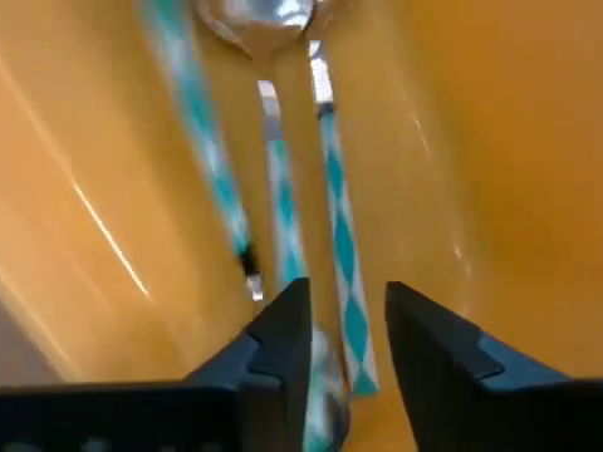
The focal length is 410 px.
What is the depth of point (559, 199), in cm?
11.7
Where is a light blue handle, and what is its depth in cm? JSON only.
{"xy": [358, 350], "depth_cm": 14.3}
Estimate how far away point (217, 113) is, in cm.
12.4
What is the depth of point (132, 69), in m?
0.116
